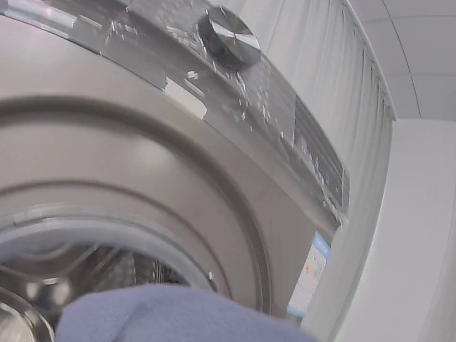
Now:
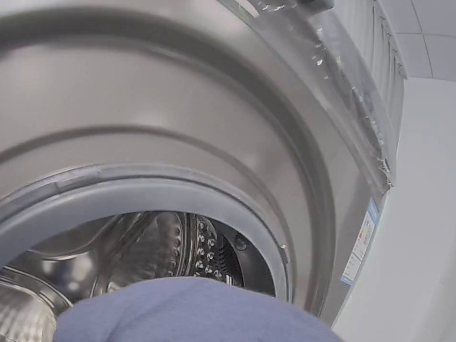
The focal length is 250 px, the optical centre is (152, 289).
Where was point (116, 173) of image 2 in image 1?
[61, 213]
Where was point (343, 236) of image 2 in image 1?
[285, 268]
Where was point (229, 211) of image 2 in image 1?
[155, 243]
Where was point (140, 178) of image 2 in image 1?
[79, 217]
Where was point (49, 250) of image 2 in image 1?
[32, 275]
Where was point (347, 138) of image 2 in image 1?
[279, 180]
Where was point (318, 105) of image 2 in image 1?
[243, 154]
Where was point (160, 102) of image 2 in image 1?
[98, 162]
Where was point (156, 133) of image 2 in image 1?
[94, 185]
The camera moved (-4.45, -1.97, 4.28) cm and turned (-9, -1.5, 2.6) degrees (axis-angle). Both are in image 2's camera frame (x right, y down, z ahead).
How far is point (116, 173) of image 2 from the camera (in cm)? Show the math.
Same point in image 1: (61, 213)
Lens distortion: too large to triangulate
Estimated depth ≈ 11.4 cm
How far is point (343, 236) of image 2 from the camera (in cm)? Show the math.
Same point in image 1: (285, 268)
Lens distortion: too large to triangulate
Estimated depth ≈ 24.4 cm
